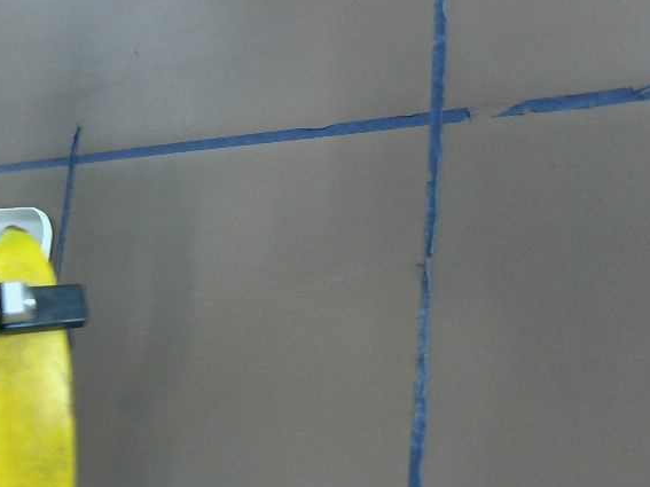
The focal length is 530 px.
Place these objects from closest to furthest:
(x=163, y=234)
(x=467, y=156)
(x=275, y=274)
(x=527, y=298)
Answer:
(x=527, y=298)
(x=467, y=156)
(x=275, y=274)
(x=163, y=234)

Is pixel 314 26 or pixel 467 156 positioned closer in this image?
pixel 467 156

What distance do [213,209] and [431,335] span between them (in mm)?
225

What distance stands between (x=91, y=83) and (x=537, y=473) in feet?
1.849

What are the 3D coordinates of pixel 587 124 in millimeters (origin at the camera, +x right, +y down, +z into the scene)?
(170, -77, 347)

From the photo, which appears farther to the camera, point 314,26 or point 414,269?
point 314,26

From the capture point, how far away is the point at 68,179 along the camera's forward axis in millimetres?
574

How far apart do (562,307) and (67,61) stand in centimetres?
57.9

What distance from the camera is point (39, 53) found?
635mm

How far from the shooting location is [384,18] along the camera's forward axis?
16.77 inches

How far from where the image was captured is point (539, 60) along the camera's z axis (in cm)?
36.6

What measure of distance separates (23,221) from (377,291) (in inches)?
17.14

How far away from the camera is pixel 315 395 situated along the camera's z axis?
1.320 feet

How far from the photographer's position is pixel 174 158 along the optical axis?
0.506 m

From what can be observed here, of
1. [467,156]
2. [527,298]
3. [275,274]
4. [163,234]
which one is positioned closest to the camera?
[527,298]

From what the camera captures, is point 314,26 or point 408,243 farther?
point 314,26

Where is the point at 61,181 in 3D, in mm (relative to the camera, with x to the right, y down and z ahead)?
(-290, -68, 579)

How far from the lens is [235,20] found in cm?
49.8

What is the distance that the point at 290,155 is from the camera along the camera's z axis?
44.6 centimetres

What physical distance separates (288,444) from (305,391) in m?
0.043

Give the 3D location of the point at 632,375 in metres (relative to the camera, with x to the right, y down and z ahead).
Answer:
(0.181, 0.078, 0.314)

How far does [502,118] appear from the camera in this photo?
371 mm

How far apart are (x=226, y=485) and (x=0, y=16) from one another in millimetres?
658
